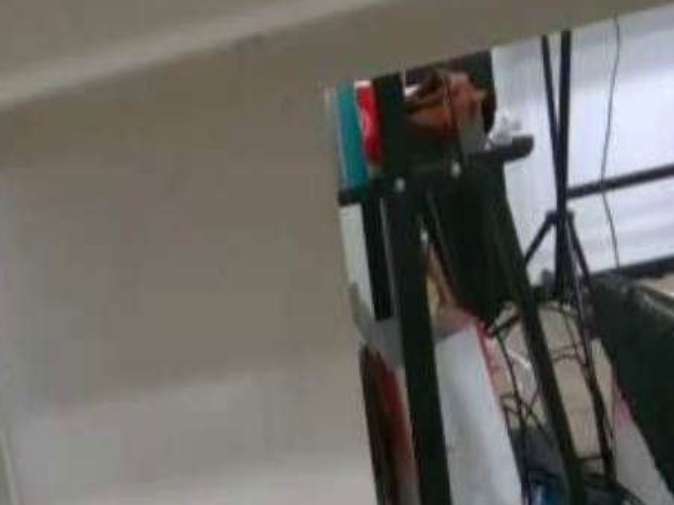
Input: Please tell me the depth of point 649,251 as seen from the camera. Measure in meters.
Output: About 3.07 metres
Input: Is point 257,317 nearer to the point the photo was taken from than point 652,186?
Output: Yep
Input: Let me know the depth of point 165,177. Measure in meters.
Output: About 0.85 metres
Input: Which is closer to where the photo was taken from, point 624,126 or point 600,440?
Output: Point 600,440
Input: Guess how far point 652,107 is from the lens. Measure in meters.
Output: About 3.06 metres
